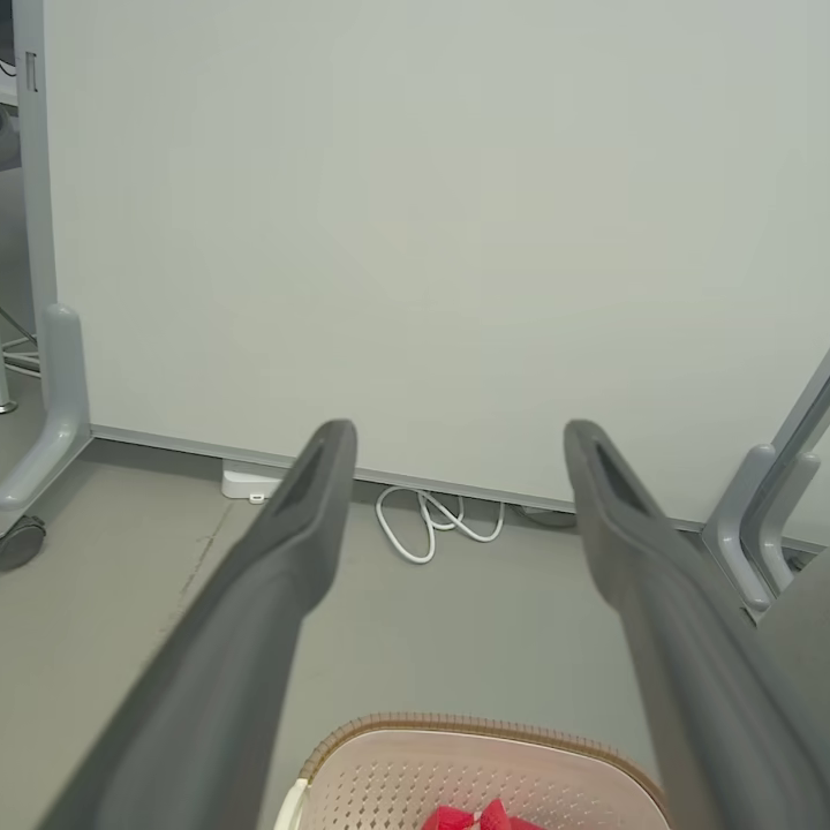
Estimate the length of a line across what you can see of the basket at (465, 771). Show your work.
Physical span ≈ 26.0 cm
Edge pixels: (301, 771), (641, 771)
Span in the image = 641 − 301 = 340 px
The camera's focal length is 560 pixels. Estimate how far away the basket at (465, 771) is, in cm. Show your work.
Depth = focal length × physical span / span in the image = 560 × 26.0 / 340 = 42.8 cm
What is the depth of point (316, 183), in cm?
60.3
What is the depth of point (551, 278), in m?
0.675
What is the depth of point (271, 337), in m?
0.688
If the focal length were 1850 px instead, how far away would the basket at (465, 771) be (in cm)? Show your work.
Depth = focal length × physical span / span in the image = 1850 × 26.0 / 340 = 141.5 cm
